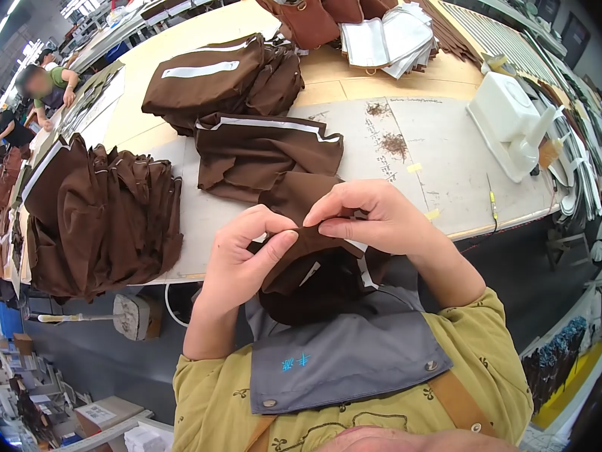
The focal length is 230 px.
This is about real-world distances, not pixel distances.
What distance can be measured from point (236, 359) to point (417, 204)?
0.423 meters

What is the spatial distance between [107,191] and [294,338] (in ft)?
1.184

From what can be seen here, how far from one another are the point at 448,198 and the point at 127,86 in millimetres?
1204

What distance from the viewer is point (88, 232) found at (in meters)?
0.223

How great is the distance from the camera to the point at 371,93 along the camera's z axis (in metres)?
0.508

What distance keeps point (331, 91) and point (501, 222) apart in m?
0.530

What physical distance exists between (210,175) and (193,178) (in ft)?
0.204

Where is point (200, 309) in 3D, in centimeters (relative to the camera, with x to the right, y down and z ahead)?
(-11.6, 9.8, 24.1)

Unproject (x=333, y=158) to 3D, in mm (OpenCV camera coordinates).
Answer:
(65, -134, 447)

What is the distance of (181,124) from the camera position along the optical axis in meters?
0.438

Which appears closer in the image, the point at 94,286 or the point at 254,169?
the point at 94,286

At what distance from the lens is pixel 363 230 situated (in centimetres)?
21.4

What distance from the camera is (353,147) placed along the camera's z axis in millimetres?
470

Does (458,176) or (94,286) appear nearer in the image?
(94,286)

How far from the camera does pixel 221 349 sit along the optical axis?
301 mm

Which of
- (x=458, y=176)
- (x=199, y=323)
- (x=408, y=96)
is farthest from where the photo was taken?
(x=408, y=96)

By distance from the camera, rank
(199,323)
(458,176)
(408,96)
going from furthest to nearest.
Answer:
(408,96) → (458,176) → (199,323)

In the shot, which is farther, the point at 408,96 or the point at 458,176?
the point at 408,96

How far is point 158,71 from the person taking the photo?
405mm

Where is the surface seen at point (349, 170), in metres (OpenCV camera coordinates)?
(0.100, -0.112, 0.457)

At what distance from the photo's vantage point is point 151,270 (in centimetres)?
39.7

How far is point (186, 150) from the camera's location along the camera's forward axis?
517mm

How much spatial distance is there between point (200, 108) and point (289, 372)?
491 millimetres
